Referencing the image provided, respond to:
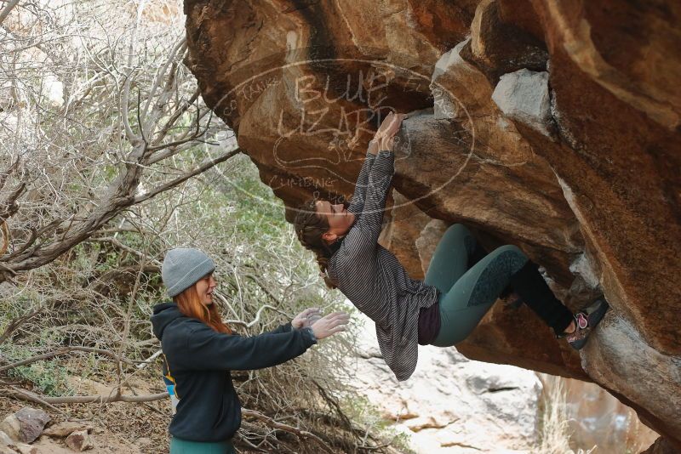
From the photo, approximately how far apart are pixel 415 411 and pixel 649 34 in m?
9.34

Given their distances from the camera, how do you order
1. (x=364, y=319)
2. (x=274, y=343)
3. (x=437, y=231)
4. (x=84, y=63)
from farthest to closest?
(x=364, y=319) → (x=84, y=63) → (x=437, y=231) → (x=274, y=343)

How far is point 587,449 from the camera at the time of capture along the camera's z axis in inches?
481

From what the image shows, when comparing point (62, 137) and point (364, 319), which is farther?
point (364, 319)

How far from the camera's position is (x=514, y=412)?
452 inches

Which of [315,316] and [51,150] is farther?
[51,150]

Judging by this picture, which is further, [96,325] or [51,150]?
[96,325]

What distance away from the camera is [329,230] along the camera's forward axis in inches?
159

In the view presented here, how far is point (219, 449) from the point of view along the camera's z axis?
136 inches

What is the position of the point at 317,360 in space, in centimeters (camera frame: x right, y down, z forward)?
(-23, 131, 756)

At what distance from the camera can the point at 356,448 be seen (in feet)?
24.3

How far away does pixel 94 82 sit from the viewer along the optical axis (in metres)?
6.95

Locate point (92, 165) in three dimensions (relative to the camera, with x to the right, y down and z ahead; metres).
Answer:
(-1.91, -0.48, 5.96)

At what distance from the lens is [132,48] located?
695 cm

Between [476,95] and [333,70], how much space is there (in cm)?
98

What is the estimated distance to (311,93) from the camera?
16.2ft

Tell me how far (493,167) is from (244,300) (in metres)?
3.93

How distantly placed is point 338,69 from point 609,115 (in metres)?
2.29

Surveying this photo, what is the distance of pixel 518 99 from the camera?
322cm

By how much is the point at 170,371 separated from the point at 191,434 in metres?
0.30

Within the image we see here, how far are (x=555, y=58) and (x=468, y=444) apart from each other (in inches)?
363

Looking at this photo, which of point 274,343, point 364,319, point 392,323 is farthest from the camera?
point 364,319

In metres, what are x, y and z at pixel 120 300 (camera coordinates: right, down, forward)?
(-2.14, 0.72, 7.53)
